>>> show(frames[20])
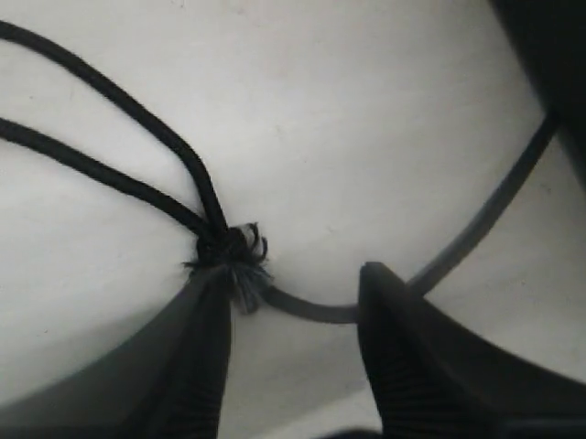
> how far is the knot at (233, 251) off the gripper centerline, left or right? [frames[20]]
Maybe 0.025 metres left.
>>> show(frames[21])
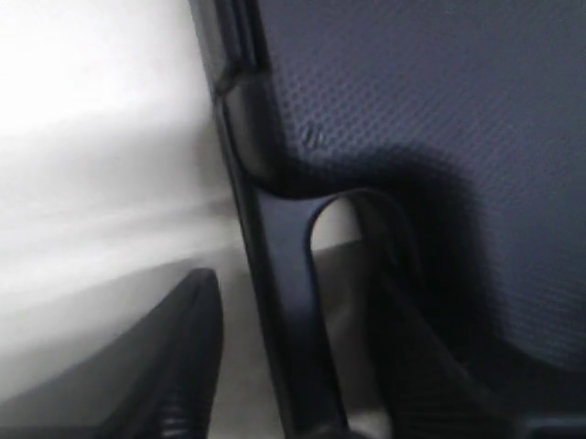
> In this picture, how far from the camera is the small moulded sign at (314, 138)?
Its depth is about 0.087 metres.
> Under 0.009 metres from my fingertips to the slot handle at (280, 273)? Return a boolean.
False
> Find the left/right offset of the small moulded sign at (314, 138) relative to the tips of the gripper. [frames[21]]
Just about 0.003 metres right.
